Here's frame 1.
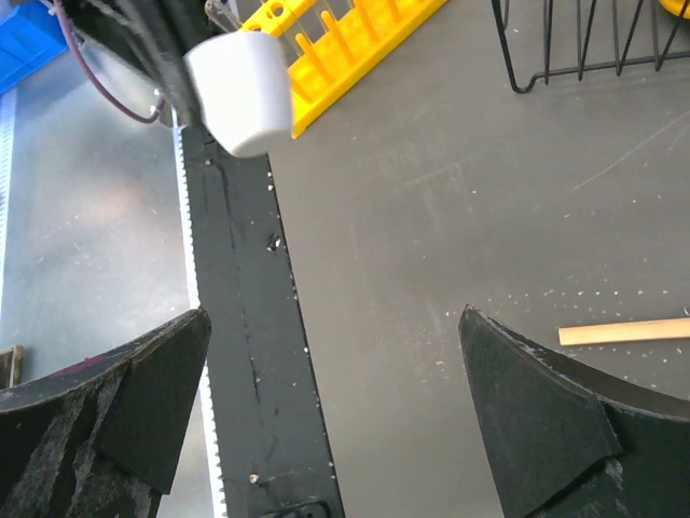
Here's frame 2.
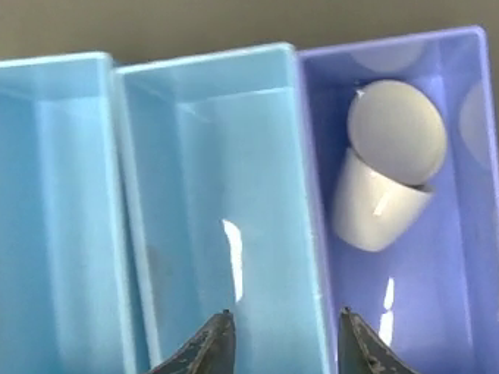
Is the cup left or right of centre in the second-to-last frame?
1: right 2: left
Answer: 2
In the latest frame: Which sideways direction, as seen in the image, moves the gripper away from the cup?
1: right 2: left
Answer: 2
